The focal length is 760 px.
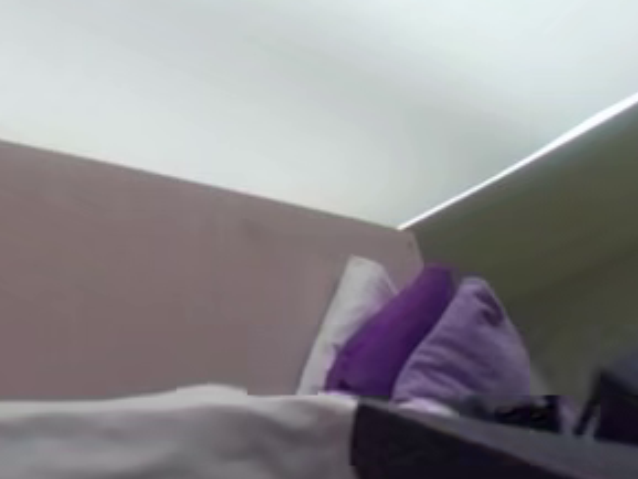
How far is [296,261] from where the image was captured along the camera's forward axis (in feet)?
2.395

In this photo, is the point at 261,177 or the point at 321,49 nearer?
the point at 321,49

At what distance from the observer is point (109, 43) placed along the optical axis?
645 mm

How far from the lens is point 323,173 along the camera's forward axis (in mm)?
1021

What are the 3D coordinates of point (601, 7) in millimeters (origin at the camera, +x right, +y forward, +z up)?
(349, 839, 266)

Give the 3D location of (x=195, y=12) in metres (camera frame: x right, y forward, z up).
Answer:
(-0.104, 0.650, 0.202)

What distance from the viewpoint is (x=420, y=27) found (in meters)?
0.780

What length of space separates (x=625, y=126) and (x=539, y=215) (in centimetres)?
36.1

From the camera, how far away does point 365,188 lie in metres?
1.112

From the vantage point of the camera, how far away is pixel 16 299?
463 mm

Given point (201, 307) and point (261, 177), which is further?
point (261, 177)

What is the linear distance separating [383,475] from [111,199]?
49.6cm

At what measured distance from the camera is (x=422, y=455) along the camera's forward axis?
0.096 m

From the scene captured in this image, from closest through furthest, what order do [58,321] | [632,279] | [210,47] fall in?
[58,321] < [210,47] < [632,279]

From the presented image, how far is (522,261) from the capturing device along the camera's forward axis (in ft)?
5.985

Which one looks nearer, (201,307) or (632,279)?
(201,307)

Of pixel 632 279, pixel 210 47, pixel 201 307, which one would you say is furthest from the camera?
pixel 632 279

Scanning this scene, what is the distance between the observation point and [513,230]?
155.1 cm

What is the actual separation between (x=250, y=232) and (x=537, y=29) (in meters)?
0.430

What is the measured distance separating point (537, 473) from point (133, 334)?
1.598ft

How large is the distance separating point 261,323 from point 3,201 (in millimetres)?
253

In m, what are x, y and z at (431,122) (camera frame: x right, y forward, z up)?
(0.151, 0.984, 0.150)

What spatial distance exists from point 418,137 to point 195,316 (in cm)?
52.0
